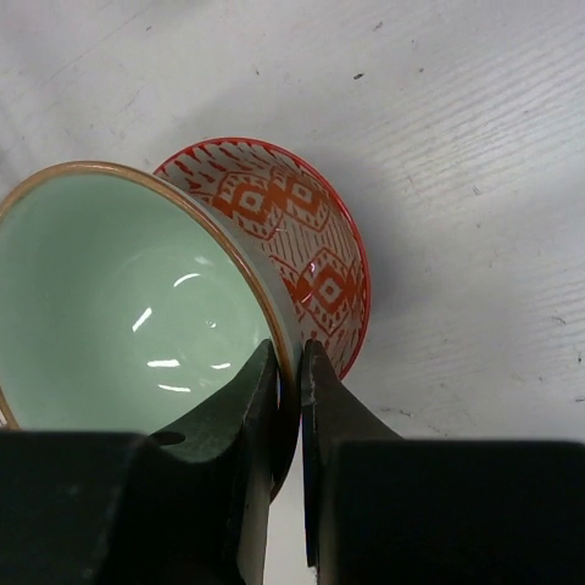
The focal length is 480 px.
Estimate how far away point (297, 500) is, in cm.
27.8
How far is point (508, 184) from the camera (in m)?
0.20
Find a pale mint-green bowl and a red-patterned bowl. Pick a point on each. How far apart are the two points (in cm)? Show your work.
Pale mint-green bowl: pixel (123, 299), depth ~ 17.7 cm
Red-patterned bowl: pixel (256, 182), depth ~ 19.8 cm
Offset across the image ~ 6.8 cm
Depth offset = 19.8 - 17.7 = 2.1 cm
Total distance = sqrt(offset across the image**2 + depth offset**2) = sqrt(6.8**2 + 2.1**2) = 7.1 cm
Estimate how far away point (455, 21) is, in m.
0.20
